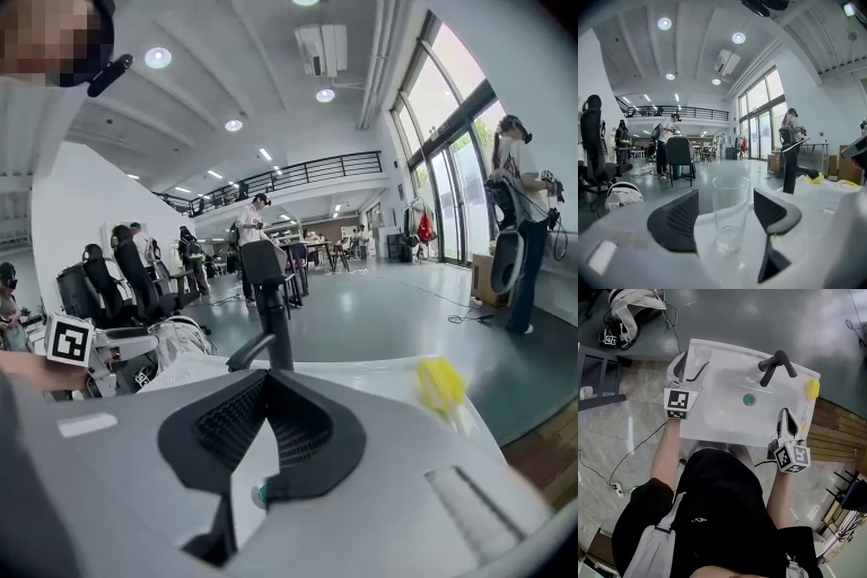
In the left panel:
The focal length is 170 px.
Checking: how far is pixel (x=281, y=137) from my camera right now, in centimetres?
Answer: The camera is 497.6 centimetres from pixel (x=281, y=137).
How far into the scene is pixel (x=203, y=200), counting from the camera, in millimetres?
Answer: The camera is 6416 millimetres from pixel (x=203, y=200).
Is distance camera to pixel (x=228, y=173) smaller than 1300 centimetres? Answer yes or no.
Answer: yes
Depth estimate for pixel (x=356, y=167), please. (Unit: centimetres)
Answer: Approximately 475.2 centimetres.
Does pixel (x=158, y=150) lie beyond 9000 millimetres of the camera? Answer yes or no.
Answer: no
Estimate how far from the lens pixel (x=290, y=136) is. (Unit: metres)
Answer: Its depth is about 4.780 metres.
